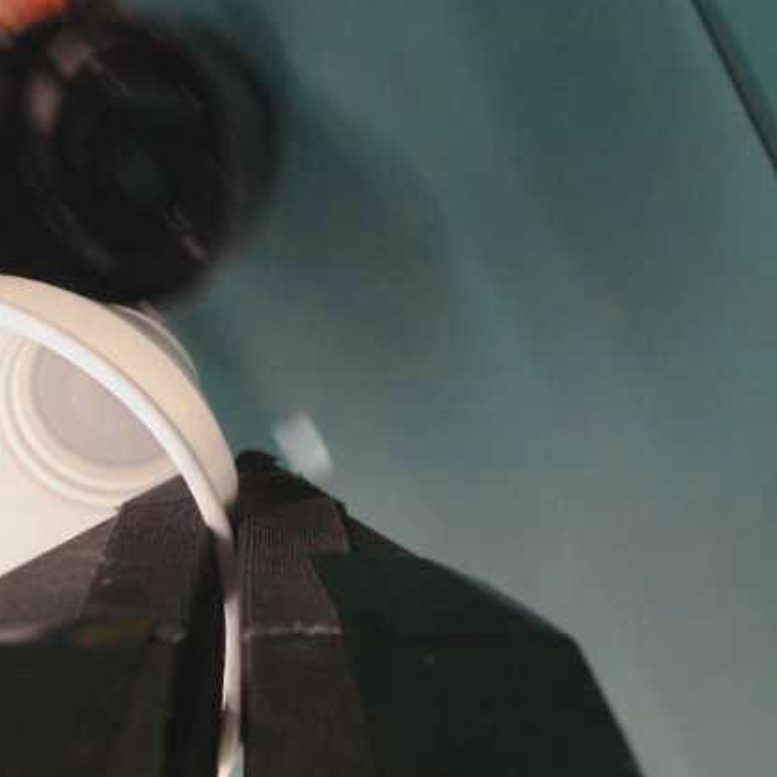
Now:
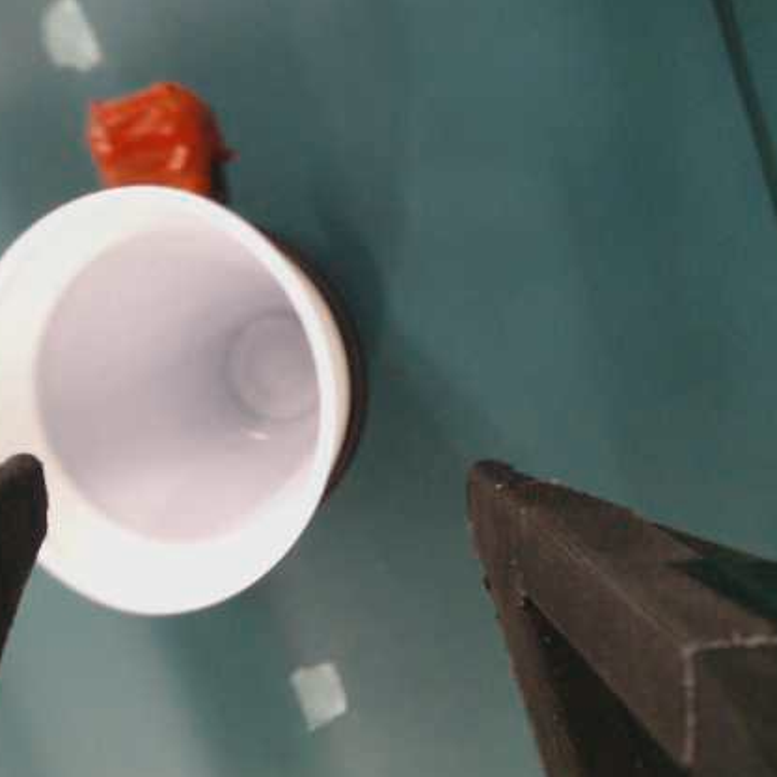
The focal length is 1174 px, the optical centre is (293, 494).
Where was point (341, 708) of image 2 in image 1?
[323, 455]
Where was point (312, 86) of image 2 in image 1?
out of view
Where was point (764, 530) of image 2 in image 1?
[691, 221]
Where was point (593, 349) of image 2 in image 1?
[493, 73]
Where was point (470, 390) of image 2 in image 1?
[384, 135]
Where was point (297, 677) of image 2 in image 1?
[277, 433]
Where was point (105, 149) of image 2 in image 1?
out of view
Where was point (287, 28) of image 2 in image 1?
out of view
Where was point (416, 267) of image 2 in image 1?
[312, 26]
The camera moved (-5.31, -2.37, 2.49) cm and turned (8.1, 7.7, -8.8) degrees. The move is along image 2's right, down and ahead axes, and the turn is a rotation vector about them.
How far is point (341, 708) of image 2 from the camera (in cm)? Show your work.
Match in image 1: (323, 455)
Lens distortion: small
With the camera's turn undone = (323, 455) rotated by (-8.1, -7.7, 8.8) degrees = (158, 614)
Parallax in x = 158 − 341 = -183 px
Pixels from centre = 158 − 293 = -135 px
Depth = (focal length × move right − pixels from centre × move ahead) ÷ parallax = (1174 × (-5.31) − (-135) × 2.49) ÷ (-183) = (-6233.94 − (-336.15)) ÷ (-183) = -5897.79 ÷ (-183) = 32.2 cm
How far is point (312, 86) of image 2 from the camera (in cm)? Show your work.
Match in image 1: out of view, so can't triangulate
Estimated depth ≈ 29.2 cm
